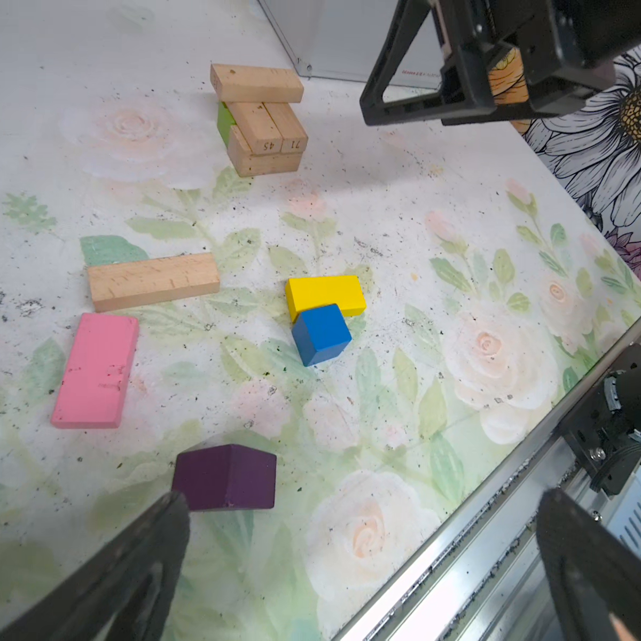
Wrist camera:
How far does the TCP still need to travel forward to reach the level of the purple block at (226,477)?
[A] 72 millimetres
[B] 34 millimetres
[A]
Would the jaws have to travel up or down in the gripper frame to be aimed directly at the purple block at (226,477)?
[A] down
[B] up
[A]
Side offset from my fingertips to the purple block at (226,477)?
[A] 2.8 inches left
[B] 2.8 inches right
[A]
